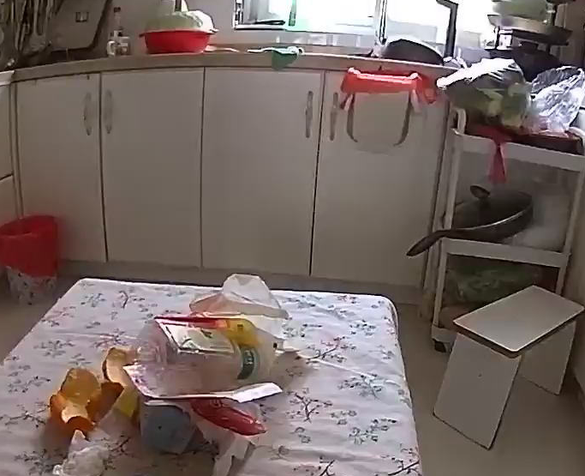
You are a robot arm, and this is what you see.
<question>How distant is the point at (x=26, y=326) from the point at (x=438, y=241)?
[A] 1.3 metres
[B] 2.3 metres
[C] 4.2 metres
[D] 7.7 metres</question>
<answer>A</answer>
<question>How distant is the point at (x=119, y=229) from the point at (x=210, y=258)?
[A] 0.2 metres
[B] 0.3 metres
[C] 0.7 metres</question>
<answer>B</answer>
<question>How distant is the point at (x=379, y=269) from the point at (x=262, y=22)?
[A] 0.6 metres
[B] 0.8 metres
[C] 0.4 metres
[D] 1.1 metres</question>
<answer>D</answer>
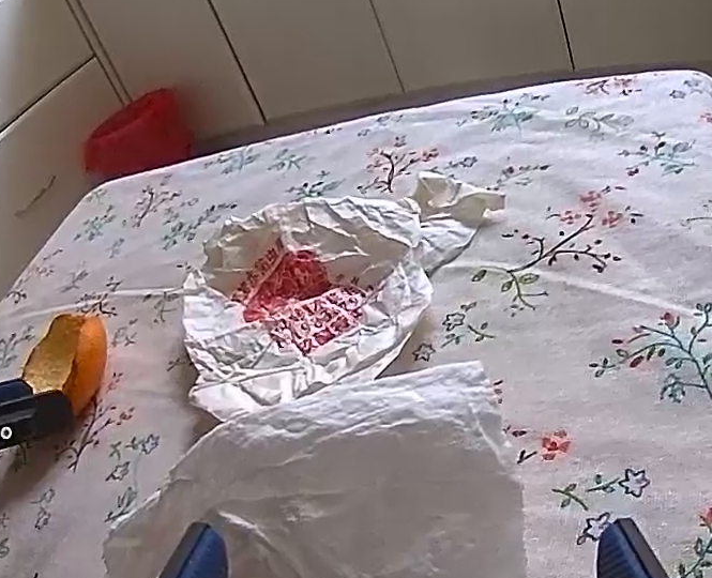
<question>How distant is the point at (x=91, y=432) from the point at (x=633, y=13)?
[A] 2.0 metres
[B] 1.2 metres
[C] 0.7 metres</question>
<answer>B</answer>
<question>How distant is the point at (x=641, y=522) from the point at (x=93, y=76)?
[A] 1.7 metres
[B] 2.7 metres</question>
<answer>A</answer>
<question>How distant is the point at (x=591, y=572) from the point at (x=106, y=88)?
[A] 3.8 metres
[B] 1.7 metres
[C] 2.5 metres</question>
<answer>B</answer>
